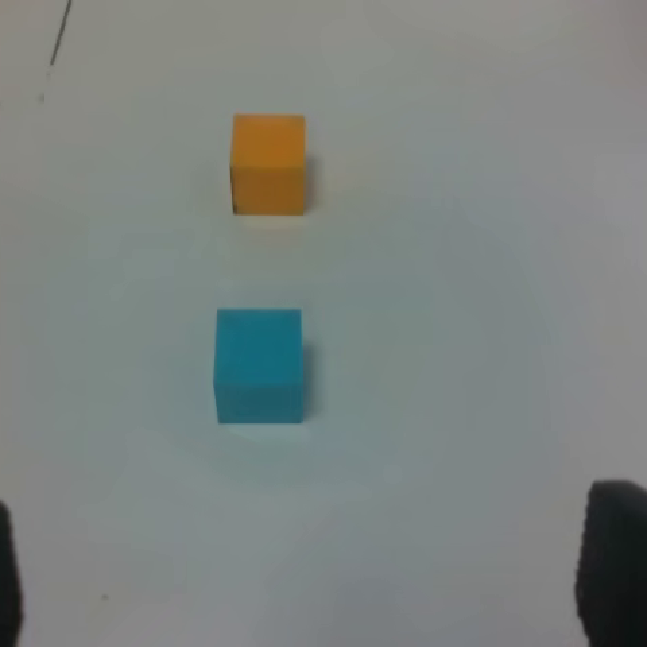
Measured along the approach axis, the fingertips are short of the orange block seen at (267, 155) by 35.8 cm.
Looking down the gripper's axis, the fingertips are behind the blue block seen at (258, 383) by 23.4 cm.
